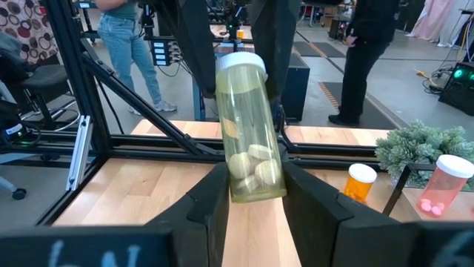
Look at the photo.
Prompt: Sweeping your eyes across the image from right to left, which do you reach first, the pale yellow bottle located at (249, 138) or the pink bottle located at (453, 173)?
Response: The pink bottle

Prompt: Which would be the incorrect pick if the instruction was 'take the one on the right in this view', the pale yellow bottle located at (249, 138) or the pink bottle located at (453, 173)?
Response: The pale yellow bottle

